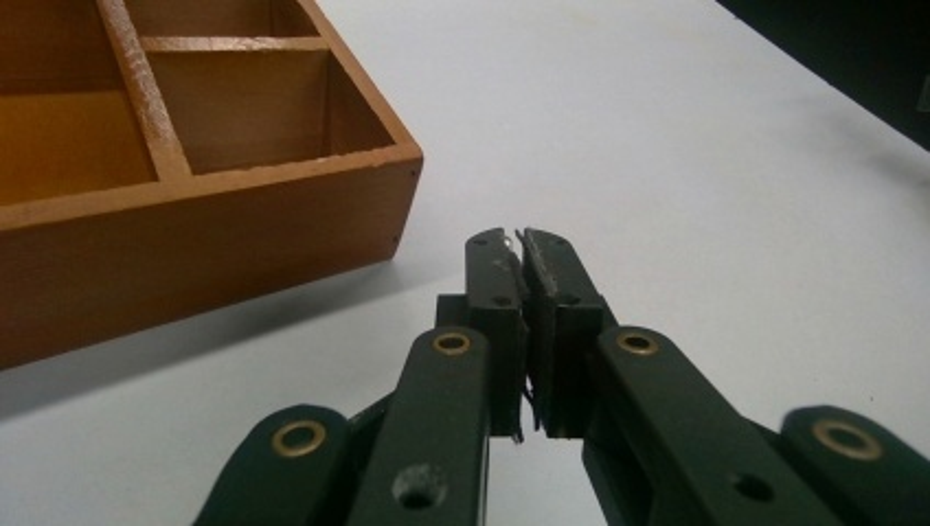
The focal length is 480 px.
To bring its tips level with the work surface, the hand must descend 0.059 m.
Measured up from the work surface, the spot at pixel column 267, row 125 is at 0.022 m.
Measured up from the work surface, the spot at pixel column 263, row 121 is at 0.024 m.
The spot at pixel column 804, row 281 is 0.000 m above the work surface.
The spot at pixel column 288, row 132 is 0.018 m above the work surface.
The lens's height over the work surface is 0.141 m.
